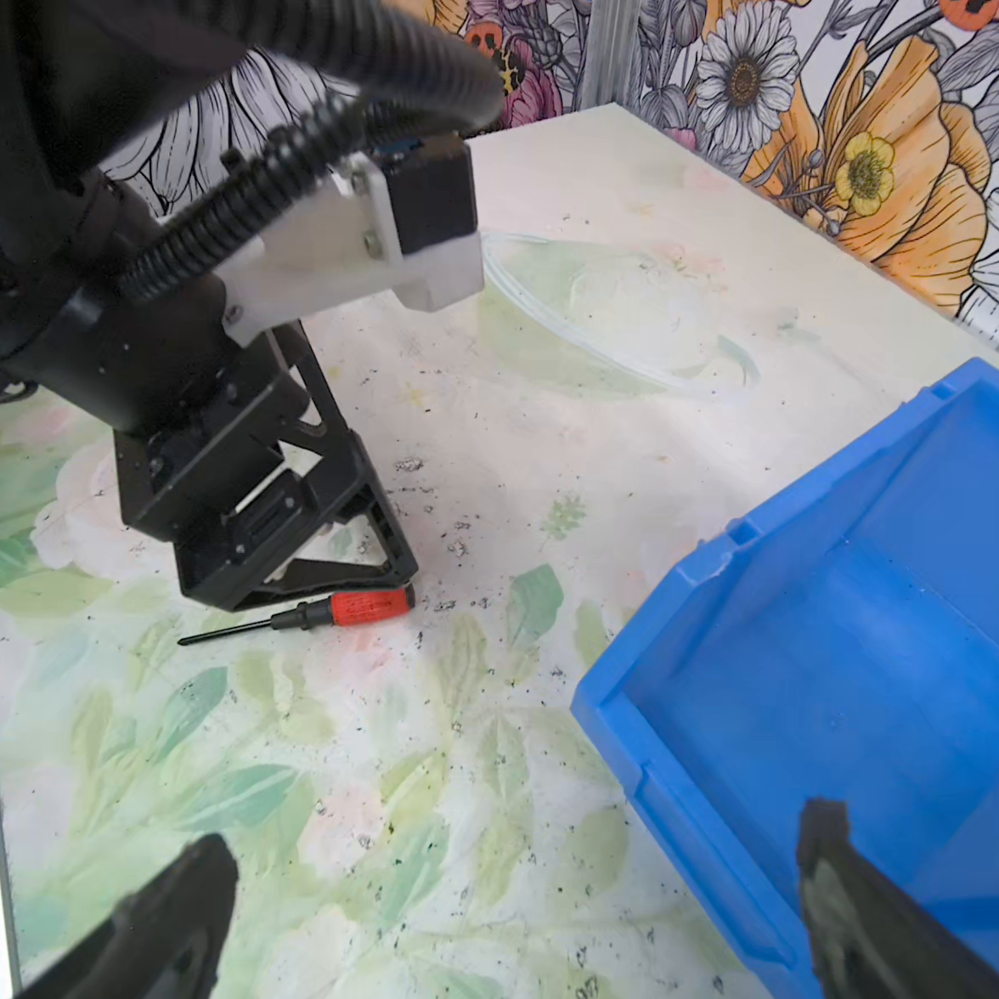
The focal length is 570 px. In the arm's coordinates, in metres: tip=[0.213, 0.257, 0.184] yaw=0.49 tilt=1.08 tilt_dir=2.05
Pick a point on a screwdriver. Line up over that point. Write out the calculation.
Screwdriver: at (381, 609)
Where the gripper would land: (499, 921)
Offset right in the image ≈ -0.064 m
Offset up in the image ≈ 0.131 m
Image right, in the arm's axes = (cos(yaw), sin(yaw)) = (cos(0.49), sin(0.49)) = (0.882, 0.471)
Image up, in the arm's axes = (-sin(yaw), cos(yaw)) = (-0.471, 0.882)
Move = offset right × image right + offset up × image up = -0.064 × (0.882, 0.471) + 0.131 × (-0.471, 0.882) = (-0.118, 0.085) m
Goal = tip + move = (0.213, 0.257) + (-0.118, 0.085) = (0.095, 0.342) m
Length of the move = √((-0.118)² + 0.085²) = 0.145 m
Already lined up (within 0.02 m)? 0.145 ≥ 0.02, so no
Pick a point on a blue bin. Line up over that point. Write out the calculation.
Blue bin: at (987, 641)
Where the gripper would land: (499, 921)
Offset right in the image ≈ 0.268 m
Offset up in the image ≈ 0.120 m
Image right, in the arm's axes = (cos(yaw), sin(yaw)) = (cos(0.49), sin(0.49)) = (0.882, 0.471)
Image up, in the arm's axes = (-sin(yaw), cos(yaw)) = (-0.471, 0.882)
Move = offset right × image right + offset up × image up = 0.268 × (0.882, 0.471) + 0.120 × (-0.471, 0.882) = (0.180, 0.232) m
Goal = tip + move = (0.213, 0.257) + (0.180, 0.232) = (0.393, 0.489) m
Length of the move = √(0.180² + 0.232²) = 0.294 m
Already lined up (within 0.02 m)? 0.294 ≥ 0.02, so no
